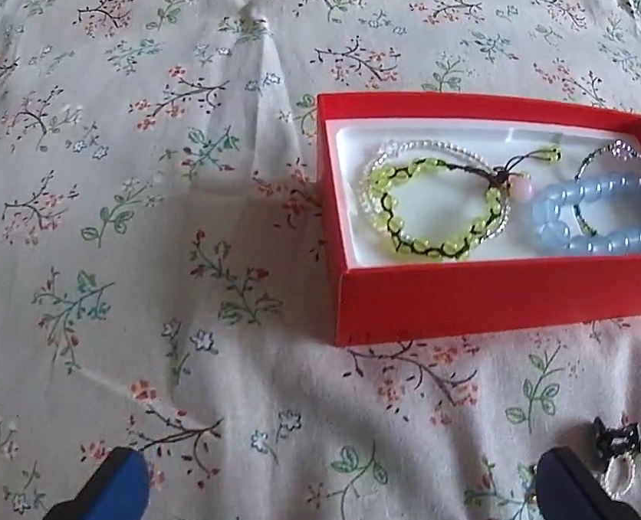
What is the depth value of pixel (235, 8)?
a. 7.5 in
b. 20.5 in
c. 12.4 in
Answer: c
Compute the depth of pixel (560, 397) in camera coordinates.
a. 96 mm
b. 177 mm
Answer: b
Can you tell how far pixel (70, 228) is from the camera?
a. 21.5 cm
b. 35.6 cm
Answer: a
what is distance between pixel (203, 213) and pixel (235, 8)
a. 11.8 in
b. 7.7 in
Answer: b
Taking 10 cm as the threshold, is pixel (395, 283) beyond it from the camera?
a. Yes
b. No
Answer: a
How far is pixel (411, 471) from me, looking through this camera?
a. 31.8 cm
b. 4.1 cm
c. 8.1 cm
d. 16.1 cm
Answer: d
